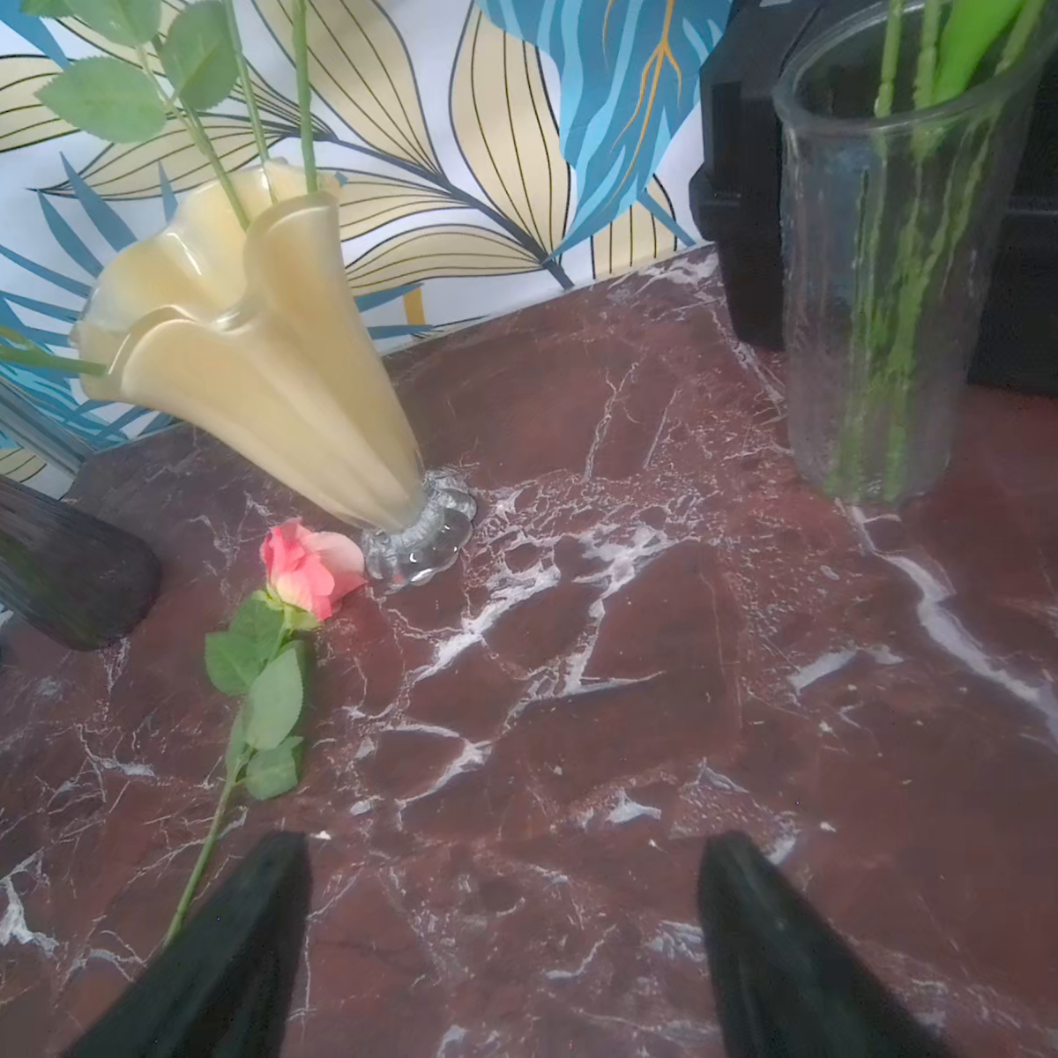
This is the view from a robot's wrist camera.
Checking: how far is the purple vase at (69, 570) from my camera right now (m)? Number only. 0.481
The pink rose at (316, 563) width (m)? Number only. 0.071
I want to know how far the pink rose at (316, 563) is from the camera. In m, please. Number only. 0.407
